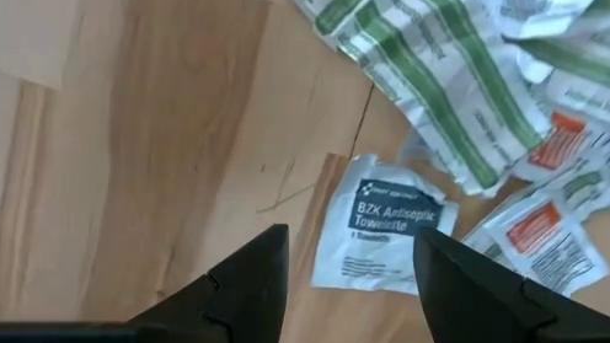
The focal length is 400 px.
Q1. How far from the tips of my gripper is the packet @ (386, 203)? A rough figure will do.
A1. 4 cm.

